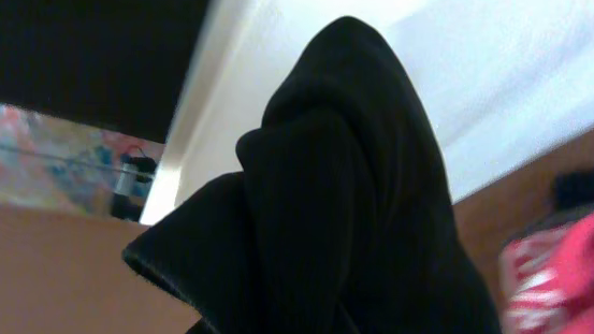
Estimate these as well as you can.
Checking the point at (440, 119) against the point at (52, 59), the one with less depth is the point at (440, 119).
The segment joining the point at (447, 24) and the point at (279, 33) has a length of 13.0 cm.
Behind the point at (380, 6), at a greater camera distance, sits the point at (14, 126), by 95.2 cm.
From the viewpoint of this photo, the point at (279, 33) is 27.4 cm away.
